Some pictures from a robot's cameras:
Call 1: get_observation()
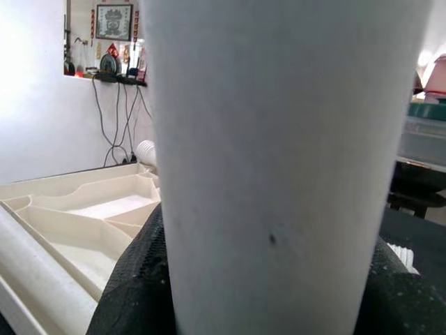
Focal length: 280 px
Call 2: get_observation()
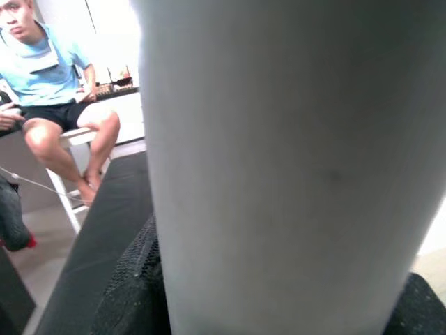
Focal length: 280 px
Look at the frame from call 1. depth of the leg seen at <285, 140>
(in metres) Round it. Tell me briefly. The distance from the camera to the leg seen at <285, 140> is 0.05 m.
